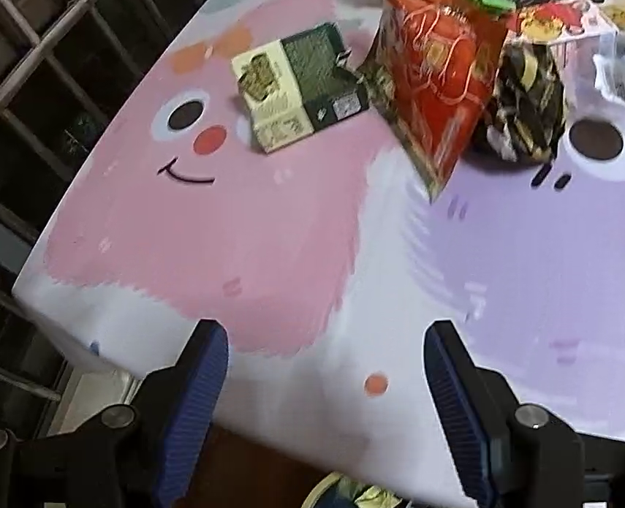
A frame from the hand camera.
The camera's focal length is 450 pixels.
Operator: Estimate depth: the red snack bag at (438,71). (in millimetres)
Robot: approximately 241 millimetres
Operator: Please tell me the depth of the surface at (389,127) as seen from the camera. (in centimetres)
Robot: approximately 31.8 centimetres
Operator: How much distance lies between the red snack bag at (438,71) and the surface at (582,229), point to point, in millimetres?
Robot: approximately 128 millimetres
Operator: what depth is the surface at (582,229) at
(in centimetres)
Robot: approximately 23.3 centimetres
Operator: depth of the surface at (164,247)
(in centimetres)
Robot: approximately 34.1 centimetres
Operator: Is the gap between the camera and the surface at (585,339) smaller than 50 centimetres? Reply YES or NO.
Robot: YES
